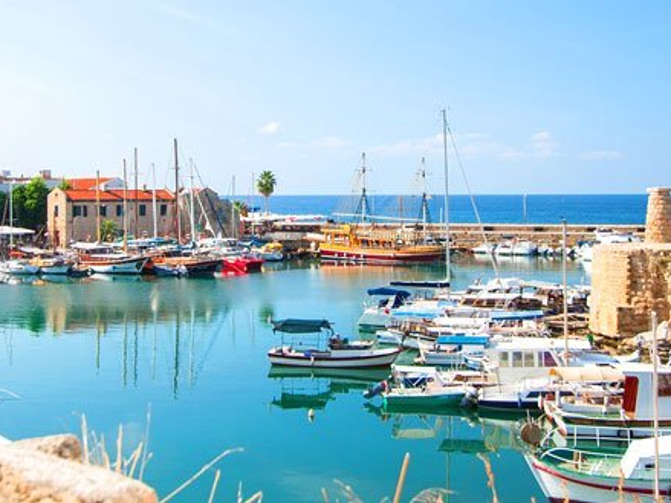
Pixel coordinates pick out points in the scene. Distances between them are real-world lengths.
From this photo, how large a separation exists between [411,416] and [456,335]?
664 cm

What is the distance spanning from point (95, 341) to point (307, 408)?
11.8 m

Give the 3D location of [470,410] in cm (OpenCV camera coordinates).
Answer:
(298, 353, 2352)

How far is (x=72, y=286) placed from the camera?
1984 inches

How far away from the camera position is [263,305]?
43.7 meters

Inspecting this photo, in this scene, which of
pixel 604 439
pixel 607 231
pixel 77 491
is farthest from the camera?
pixel 607 231

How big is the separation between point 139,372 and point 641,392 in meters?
14.0

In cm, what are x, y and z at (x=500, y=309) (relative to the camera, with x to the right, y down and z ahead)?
(574, 202, 3690)

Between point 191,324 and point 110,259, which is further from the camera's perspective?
point 110,259

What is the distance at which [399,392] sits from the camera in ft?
79.0

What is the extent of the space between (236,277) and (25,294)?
1256 centimetres

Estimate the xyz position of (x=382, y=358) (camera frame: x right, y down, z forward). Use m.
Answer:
(1.27, 2.88, 28.43)

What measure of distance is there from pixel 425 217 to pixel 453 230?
3.78 m

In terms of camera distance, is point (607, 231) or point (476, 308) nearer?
point (476, 308)

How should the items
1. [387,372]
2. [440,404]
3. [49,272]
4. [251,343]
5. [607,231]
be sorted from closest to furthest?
[440,404] < [387,372] < [251,343] < [49,272] < [607,231]

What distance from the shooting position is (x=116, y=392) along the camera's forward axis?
85.2 feet

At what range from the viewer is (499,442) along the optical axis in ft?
69.3

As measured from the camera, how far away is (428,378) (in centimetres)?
2553

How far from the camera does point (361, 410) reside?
79.4ft

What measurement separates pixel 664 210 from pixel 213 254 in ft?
109

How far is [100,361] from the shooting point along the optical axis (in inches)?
1193

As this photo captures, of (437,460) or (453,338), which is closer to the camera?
(437,460)

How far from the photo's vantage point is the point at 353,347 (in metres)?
29.1
